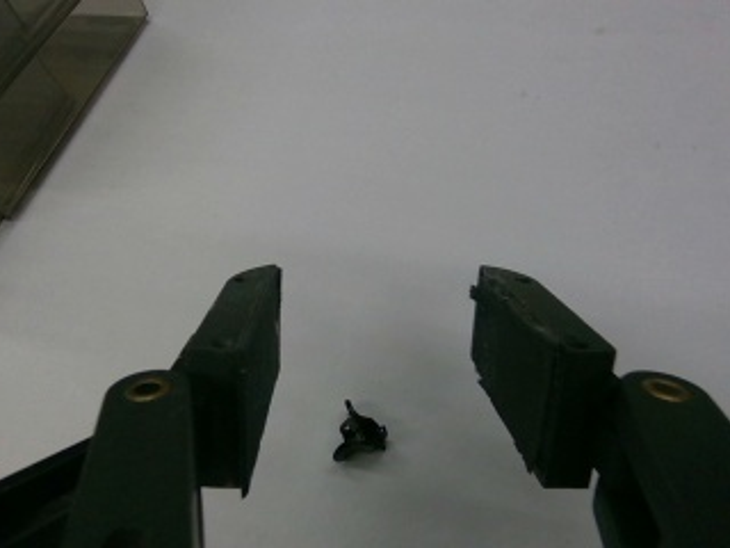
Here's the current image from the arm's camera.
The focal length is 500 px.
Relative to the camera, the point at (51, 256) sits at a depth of 0.18 metres.
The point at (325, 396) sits 0.15 metres from the camera.
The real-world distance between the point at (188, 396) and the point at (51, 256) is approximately 0.15 metres.
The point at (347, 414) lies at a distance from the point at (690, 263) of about 0.12 metres.
